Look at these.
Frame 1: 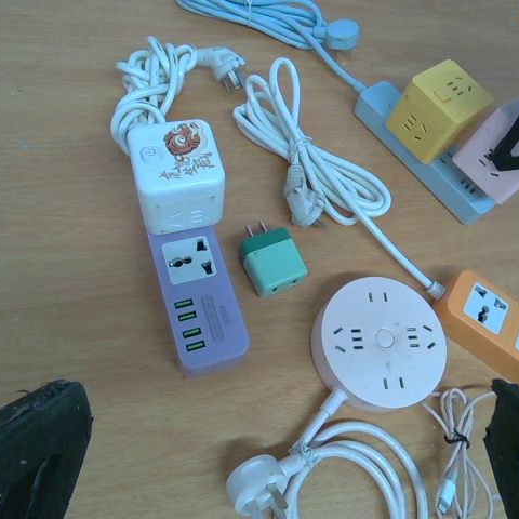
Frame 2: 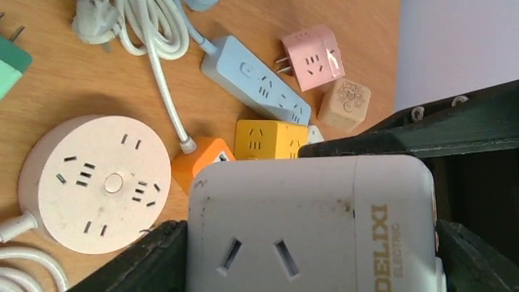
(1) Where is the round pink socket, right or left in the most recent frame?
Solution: Left
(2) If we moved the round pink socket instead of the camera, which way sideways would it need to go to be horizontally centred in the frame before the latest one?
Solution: Left
